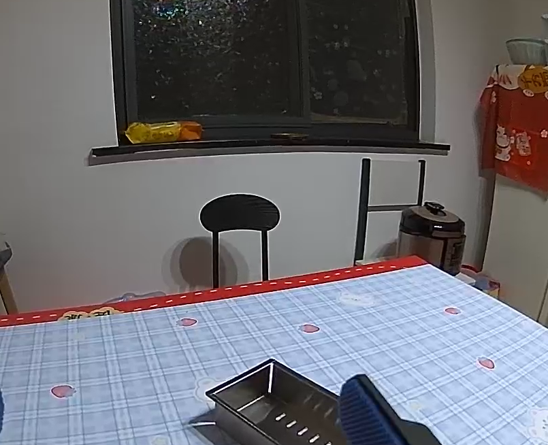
Operator: how far away is the spot at pixel x=261, y=62 from the camera in this shot
Round it. Reply in plain English.
Robot: Judging by eye, the spot at pixel x=261, y=62 is 5 ft from the camera.
Operator: how far away is the spot at pixel x=337, y=18 from the camera in this shot
Round it. Reply in plain English.
Robot: The spot at pixel x=337, y=18 lies at roughly 5 ft from the camera.
Operator: Need depth of the spot at pixel x=125, y=42 from the camera. Round it. Reply in plain English.
Robot: The spot at pixel x=125, y=42 appears at a camera distance of 4 ft.
Operator: Which one is more distant from the lens: the spot at pixel x=311, y=405 or the spot at pixel x=160, y=9? Reply in plain English.
Robot: Between the spot at pixel x=311, y=405 and the spot at pixel x=160, y=9, the object deeper in the scene is the spot at pixel x=160, y=9.
Operator: How far off is the spot at pixel x=455, y=105 from whoever took this picture? Round it. Reply in plain English.
Robot: The distance from the camera to the spot at pixel x=455, y=105 is 6 ft.
